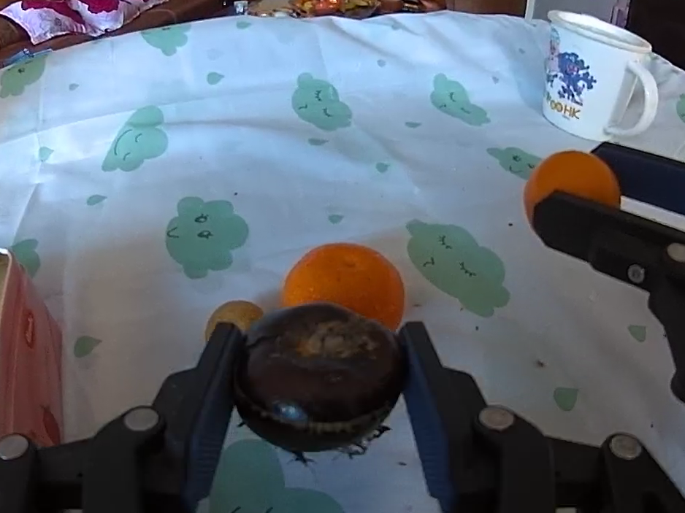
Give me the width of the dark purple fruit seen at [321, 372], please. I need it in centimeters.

3.7 cm.

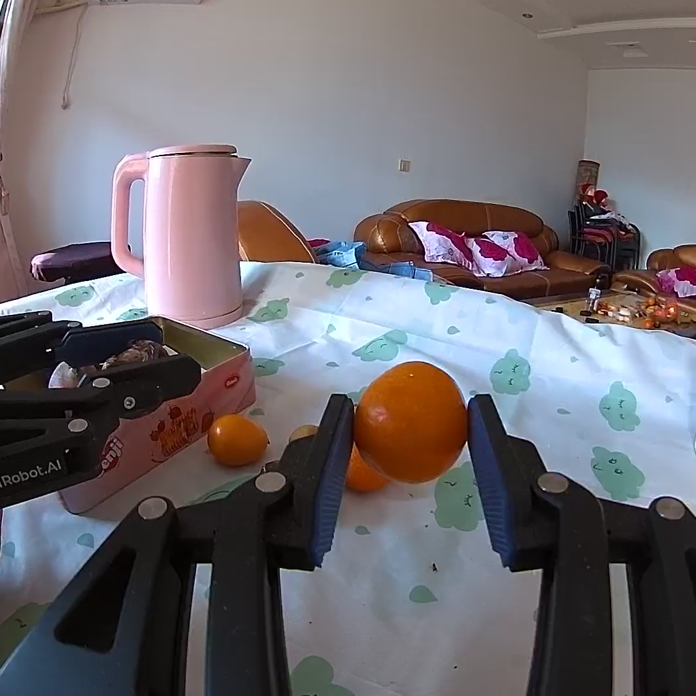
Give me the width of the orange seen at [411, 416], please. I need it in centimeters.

3.4 cm.

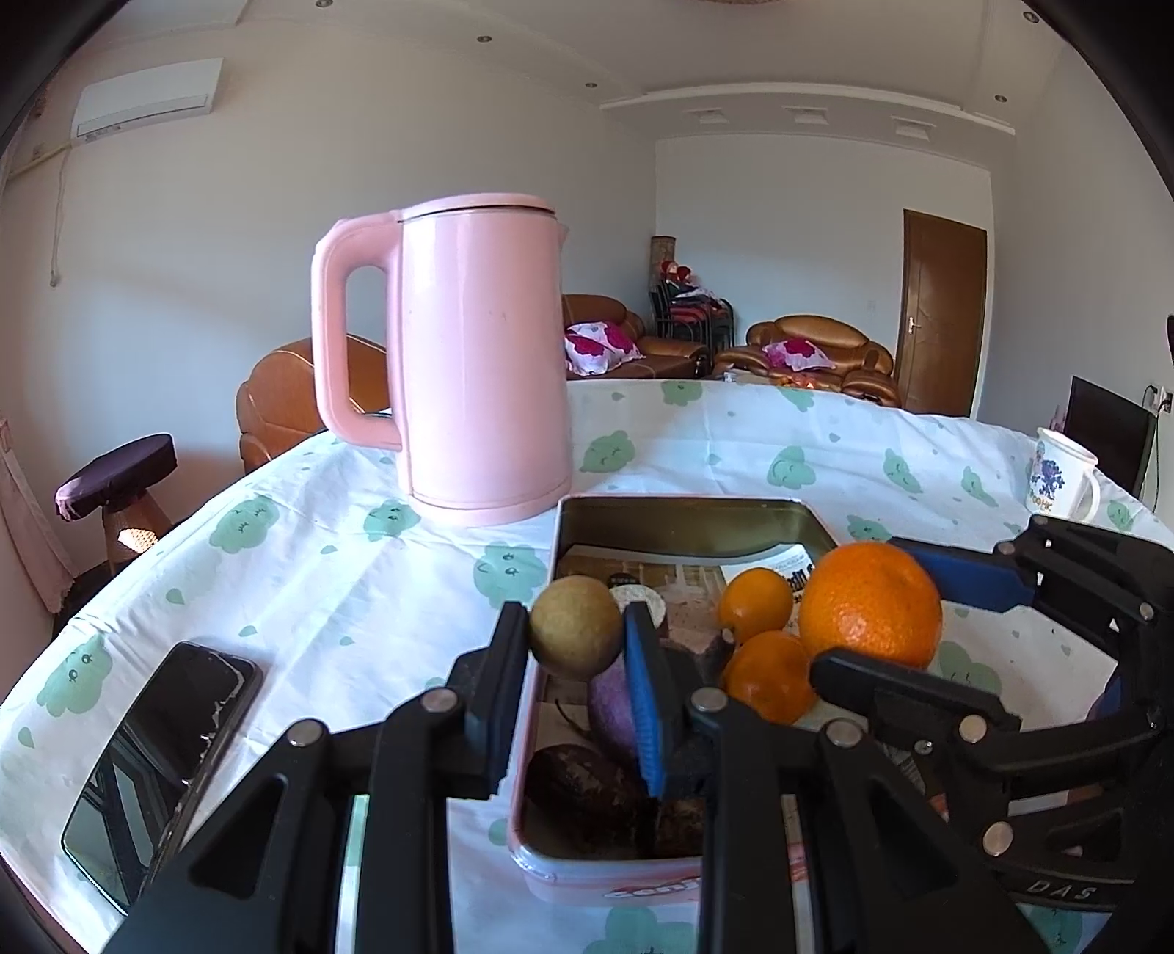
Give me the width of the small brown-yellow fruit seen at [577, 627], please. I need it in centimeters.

2.2 cm.

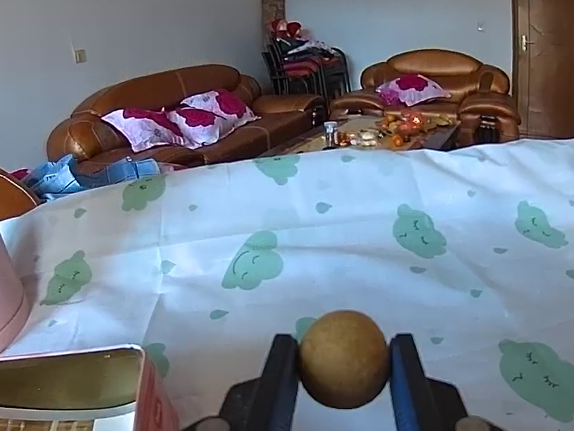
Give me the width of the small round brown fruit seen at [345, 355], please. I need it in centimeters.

2.3 cm.

